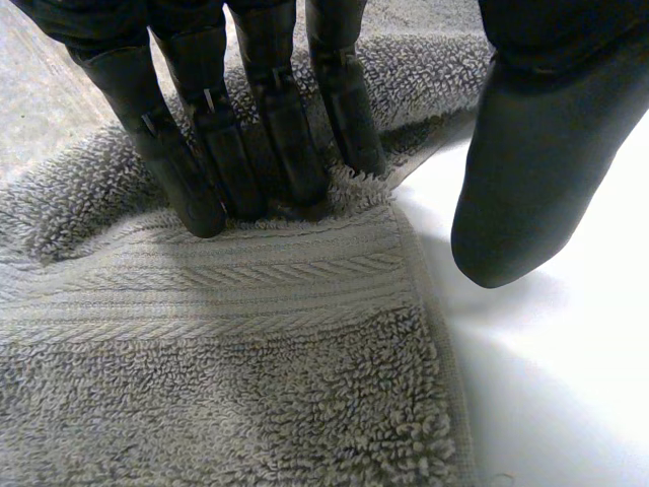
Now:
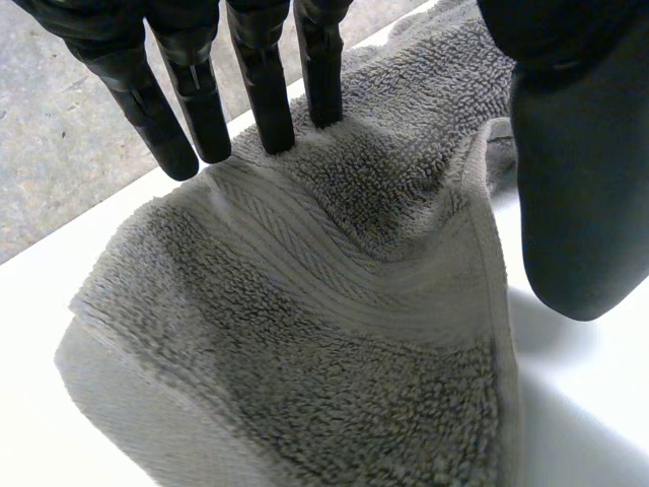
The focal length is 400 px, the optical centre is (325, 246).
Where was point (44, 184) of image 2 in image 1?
out of view
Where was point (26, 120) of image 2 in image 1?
out of view
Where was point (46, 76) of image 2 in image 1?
out of view
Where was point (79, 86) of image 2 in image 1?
out of view
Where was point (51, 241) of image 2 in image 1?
out of view
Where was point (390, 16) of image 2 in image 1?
hidden
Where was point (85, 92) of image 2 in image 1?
out of view
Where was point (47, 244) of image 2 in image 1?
out of view
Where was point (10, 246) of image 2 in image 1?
out of view
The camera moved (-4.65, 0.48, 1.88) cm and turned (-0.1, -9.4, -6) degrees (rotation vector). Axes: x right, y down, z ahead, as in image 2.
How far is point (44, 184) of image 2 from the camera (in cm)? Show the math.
Match in image 1: out of view, so can't triangulate
Depth by eye ≈ 54.4 cm
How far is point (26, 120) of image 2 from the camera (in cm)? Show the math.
Match in image 1: out of view, so can't triangulate
Depth by eye ≈ 51.5 cm
